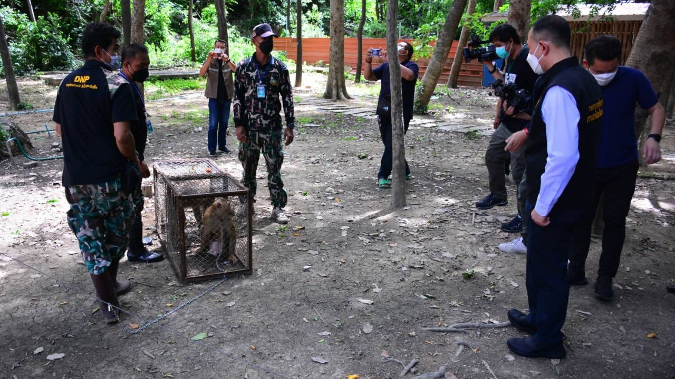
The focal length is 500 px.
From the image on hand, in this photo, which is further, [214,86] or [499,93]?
[214,86]

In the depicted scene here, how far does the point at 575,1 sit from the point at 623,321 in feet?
23.6

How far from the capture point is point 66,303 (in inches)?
157

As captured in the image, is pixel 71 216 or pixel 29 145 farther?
pixel 29 145

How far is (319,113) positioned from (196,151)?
5.11 m

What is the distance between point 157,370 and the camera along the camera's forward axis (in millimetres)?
3201

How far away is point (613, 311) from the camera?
3.86m

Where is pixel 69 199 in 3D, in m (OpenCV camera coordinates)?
(-1.93, 0.07, 3.57)

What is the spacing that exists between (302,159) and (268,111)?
330 centimetres

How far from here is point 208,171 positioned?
5.16 meters

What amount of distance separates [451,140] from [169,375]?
8289 millimetres

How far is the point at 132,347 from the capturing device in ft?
11.3

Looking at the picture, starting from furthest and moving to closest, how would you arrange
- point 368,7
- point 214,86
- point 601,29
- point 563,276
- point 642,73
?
point 368,7 > point 601,29 > point 214,86 > point 642,73 > point 563,276

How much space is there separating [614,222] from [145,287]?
12.8 ft

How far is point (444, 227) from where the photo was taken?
5664 millimetres

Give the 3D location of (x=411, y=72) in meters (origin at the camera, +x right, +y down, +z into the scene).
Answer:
(0.97, -1.53, 6.46)

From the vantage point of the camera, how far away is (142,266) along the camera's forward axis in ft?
15.3

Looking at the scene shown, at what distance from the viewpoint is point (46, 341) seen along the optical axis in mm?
3498

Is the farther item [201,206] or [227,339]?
[201,206]

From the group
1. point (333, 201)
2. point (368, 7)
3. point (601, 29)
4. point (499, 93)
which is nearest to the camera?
point (499, 93)

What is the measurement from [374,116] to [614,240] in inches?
370

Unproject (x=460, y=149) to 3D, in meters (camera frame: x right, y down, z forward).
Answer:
(2.39, -0.78, 9.61)

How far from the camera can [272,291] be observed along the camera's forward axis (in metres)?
4.25
